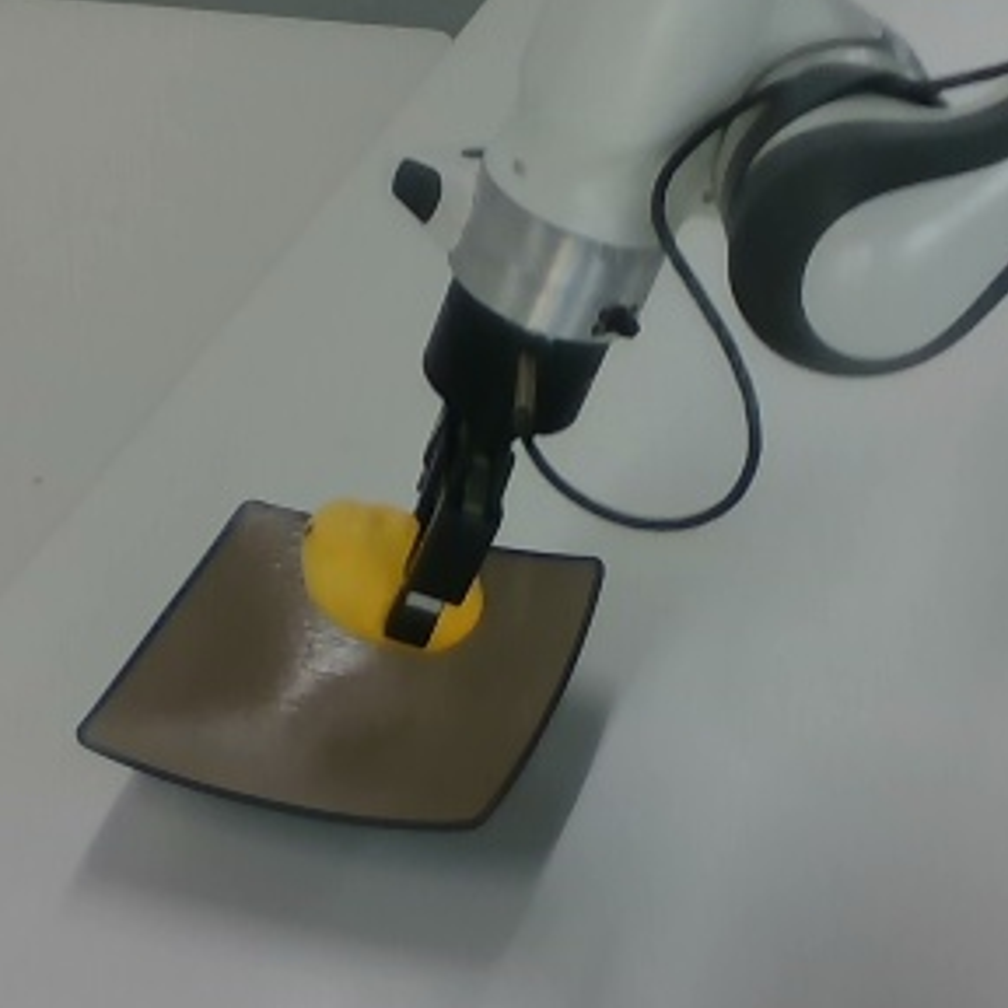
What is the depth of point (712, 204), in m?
0.88
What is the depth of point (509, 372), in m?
0.90
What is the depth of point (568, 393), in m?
0.91
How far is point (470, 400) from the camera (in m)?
0.91
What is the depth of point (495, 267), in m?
0.87
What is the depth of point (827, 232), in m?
0.77
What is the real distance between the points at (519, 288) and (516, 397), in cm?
5.4
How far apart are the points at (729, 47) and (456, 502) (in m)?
0.22
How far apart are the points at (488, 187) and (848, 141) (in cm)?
16.0
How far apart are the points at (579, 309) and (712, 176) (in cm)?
7.6
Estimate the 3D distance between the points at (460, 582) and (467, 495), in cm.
4.4
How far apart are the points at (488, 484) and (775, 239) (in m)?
0.20
